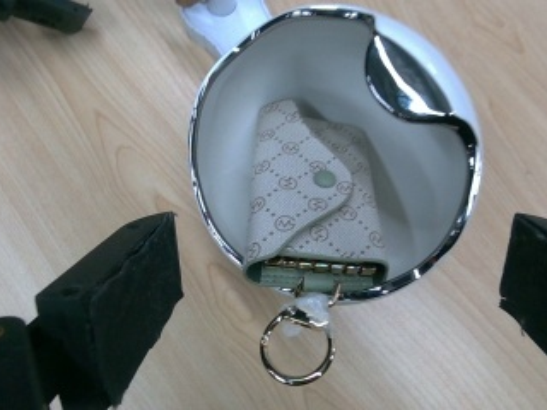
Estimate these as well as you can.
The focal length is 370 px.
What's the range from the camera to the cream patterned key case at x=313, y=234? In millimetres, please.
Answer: 159 millimetres
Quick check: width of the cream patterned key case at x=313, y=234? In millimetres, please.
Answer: 59 millimetres
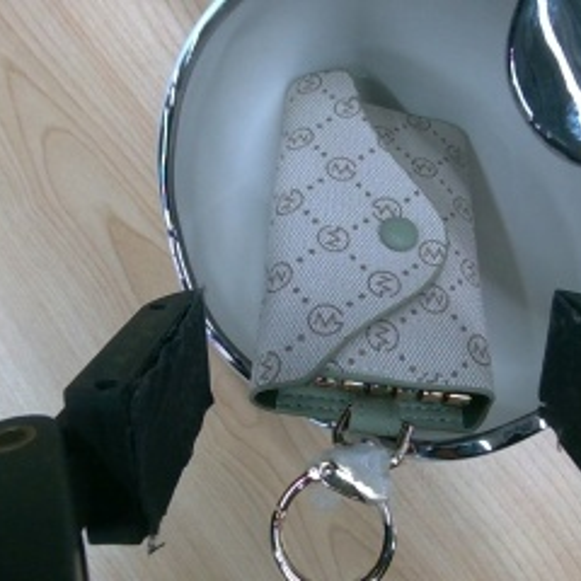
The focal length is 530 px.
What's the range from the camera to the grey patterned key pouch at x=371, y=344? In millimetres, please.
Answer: 129 millimetres
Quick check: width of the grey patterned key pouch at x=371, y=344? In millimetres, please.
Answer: 59 millimetres
